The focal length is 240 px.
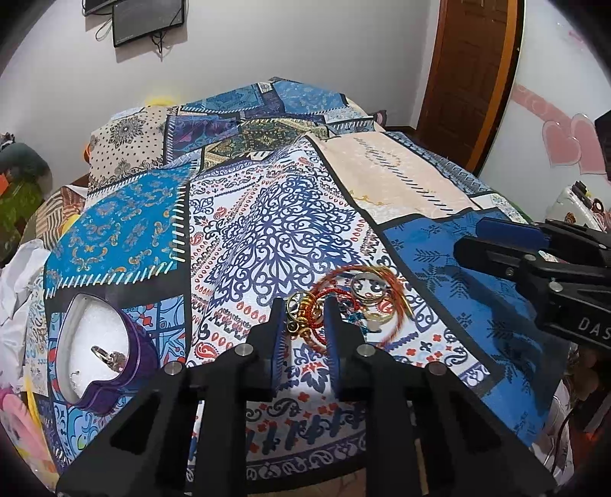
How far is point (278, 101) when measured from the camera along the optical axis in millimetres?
586

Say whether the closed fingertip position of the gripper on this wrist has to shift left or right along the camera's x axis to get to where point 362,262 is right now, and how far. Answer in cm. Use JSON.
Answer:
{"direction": "right", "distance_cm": 3.7}

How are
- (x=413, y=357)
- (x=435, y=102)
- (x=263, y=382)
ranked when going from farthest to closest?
(x=435, y=102), (x=413, y=357), (x=263, y=382)

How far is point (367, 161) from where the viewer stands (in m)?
0.288

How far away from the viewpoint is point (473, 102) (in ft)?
3.688

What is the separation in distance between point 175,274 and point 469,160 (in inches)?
52.70

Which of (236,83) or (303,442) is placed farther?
(236,83)

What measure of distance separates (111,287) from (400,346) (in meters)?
0.247

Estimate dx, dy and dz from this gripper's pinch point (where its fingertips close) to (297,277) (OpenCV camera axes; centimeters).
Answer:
(-0.5, -1.6, 1.4)

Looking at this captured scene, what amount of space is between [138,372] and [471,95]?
2.029m

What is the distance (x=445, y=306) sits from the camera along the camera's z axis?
116 millimetres

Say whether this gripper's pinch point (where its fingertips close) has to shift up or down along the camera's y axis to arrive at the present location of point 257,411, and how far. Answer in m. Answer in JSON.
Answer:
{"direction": "down", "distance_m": 0.042}

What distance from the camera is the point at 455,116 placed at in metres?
1.349

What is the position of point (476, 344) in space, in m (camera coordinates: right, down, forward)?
(0.088, 0.051, 0.091)

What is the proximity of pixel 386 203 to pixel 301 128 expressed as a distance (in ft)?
1.047

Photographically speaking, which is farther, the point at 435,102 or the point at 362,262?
the point at 435,102

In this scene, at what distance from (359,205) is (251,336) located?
14.8 cm

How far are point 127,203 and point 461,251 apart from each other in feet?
1.186

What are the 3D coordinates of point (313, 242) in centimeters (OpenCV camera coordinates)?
(0.5, -0.2, 15.8)

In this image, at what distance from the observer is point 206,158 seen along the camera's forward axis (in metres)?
0.355

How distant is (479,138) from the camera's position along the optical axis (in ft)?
2.795

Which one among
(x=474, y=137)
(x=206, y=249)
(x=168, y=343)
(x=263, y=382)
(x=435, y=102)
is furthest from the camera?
(x=435, y=102)

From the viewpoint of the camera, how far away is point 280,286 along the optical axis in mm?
140

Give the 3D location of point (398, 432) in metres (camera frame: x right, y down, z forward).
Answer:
(0.023, 0.048, 0.043)

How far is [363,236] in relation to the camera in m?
0.166

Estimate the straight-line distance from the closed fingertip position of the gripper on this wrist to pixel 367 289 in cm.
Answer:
3.9
